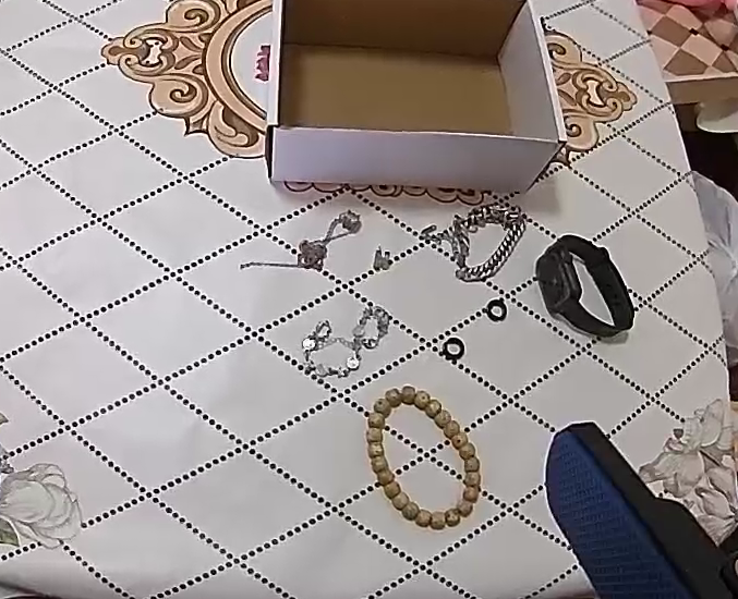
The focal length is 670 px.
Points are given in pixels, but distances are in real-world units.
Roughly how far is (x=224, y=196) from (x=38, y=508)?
228mm

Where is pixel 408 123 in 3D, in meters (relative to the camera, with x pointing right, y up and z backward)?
(0.029, 0.121, -0.455)

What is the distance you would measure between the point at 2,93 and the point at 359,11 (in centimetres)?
26.7

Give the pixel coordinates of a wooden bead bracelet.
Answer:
(425,456)

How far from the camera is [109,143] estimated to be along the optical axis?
0.419 m

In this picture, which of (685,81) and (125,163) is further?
(685,81)

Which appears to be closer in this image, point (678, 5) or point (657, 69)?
point (657, 69)

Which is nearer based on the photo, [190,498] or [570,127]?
[190,498]

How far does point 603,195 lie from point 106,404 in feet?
1.200

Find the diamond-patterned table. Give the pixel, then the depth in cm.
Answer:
[99, 255], 39.5 cm

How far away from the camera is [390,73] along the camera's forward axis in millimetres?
465

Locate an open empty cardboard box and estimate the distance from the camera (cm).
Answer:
(404, 86), 46.3 cm

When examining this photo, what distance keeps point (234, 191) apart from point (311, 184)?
50mm

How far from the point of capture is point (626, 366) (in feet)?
1.404

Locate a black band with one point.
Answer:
(584, 284)

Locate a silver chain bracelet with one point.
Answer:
[485,241]

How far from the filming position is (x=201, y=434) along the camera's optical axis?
37.4 cm

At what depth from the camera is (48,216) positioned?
1.301ft

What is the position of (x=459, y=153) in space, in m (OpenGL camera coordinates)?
(0.056, 0.088, -0.398)

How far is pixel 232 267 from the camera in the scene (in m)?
0.407

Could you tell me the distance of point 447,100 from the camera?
46.5cm

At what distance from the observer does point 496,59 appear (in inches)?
19.02
